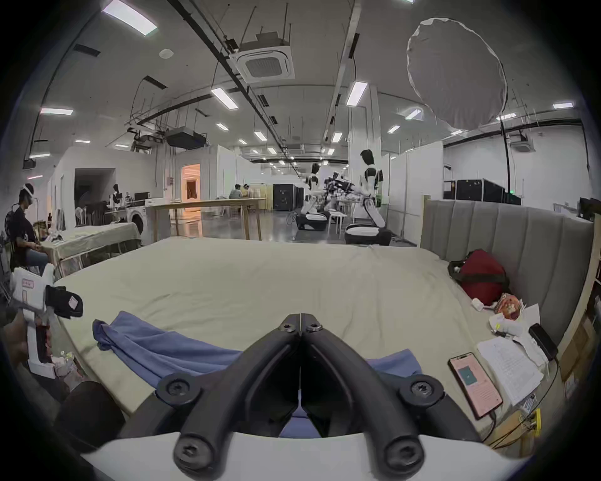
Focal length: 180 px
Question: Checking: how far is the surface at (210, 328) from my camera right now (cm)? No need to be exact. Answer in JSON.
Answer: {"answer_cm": 36}

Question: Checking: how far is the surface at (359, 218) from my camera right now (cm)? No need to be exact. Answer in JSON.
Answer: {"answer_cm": 512}

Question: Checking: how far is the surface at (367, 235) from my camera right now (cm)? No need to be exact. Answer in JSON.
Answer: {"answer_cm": 243}

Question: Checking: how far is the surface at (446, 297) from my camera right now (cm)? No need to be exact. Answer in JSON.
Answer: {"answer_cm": 45}

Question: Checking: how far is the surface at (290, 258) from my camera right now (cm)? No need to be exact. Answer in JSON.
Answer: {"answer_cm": 89}

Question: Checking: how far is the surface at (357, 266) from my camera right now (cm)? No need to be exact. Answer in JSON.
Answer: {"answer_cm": 78}

